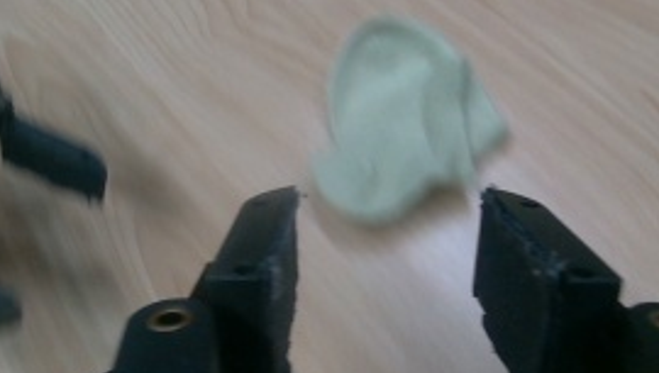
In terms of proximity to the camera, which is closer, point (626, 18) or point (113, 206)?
point (113, 206)

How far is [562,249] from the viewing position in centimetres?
7.3

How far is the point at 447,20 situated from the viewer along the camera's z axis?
298mm

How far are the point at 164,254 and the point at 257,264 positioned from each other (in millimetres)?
177

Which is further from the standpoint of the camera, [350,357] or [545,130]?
[545,130]

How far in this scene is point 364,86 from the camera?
278 mm

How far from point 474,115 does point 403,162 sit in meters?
0.044

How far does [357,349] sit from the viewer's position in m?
0.204

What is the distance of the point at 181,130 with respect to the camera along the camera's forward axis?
0.910 ft

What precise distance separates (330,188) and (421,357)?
7.8 centimetres

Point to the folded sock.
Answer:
(411, 120)

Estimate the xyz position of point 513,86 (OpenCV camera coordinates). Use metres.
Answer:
(0.093, -0.050, 0.267)

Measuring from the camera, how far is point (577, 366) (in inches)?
2.65

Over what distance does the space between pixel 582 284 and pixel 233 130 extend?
225 millimetres

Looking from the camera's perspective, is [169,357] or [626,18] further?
[626,18]

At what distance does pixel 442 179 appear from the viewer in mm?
236

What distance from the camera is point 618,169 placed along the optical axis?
0.766 ft

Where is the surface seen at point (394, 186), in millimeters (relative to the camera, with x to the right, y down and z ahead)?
(28, 0, 232)
